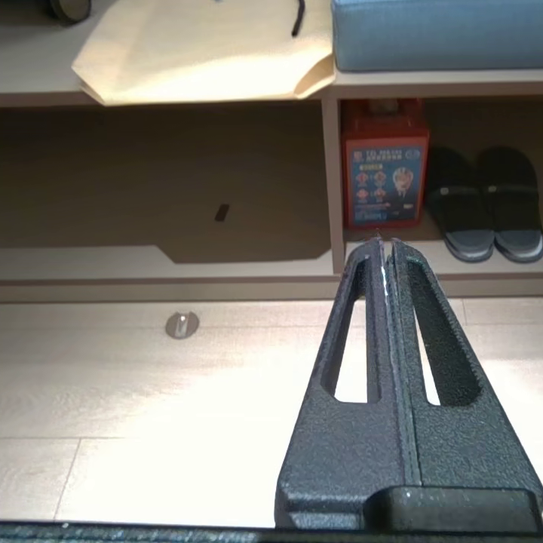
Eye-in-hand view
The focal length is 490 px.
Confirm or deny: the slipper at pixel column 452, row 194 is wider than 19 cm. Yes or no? no
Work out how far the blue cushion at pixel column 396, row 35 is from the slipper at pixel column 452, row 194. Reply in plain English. A string stretched from the blue cushion at pixel column 396, row 35 to the slipper at pixel column 452, row 194 would measure 39.9 cm.
